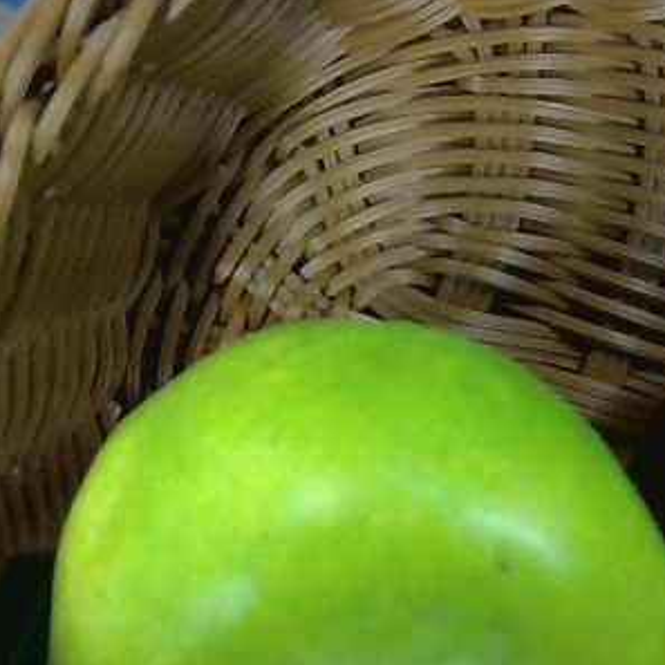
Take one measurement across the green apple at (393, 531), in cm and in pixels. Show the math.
Actual size ≈ 7.3 cm
Opposite edges: (66, 531), (659, 531)
Size in the image = 659 - 66 = 593 px
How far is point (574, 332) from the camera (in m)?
0.208
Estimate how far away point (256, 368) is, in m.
0.131
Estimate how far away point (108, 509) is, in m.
0.126
